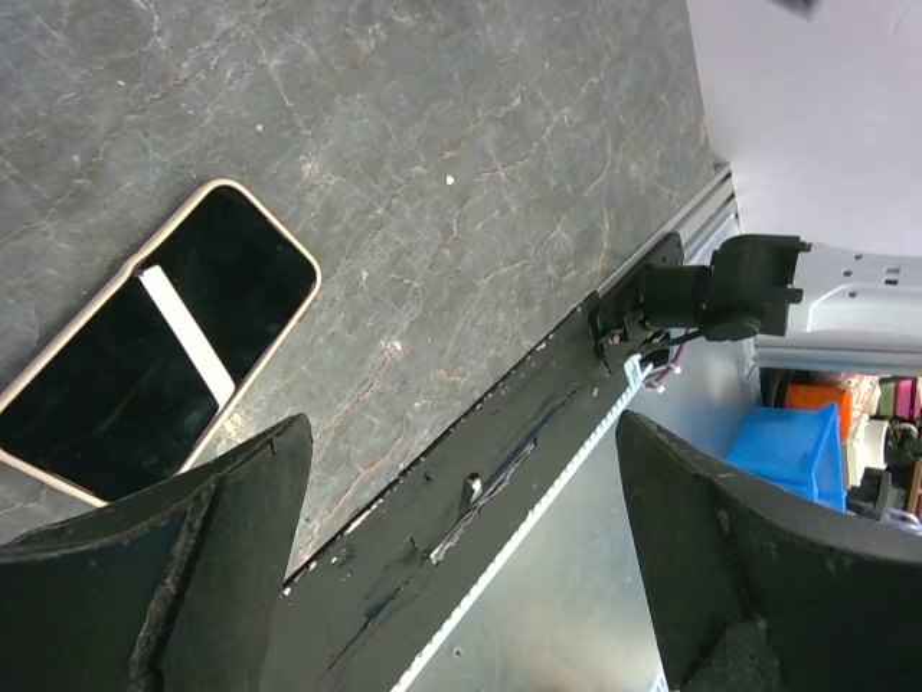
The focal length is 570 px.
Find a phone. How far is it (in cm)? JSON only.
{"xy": [117, 407], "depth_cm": 23.9}
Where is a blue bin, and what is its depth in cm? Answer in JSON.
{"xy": [788, 447], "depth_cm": 75.0}
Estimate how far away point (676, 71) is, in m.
0.634
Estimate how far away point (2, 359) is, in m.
0.217
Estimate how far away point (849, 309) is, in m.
0.444
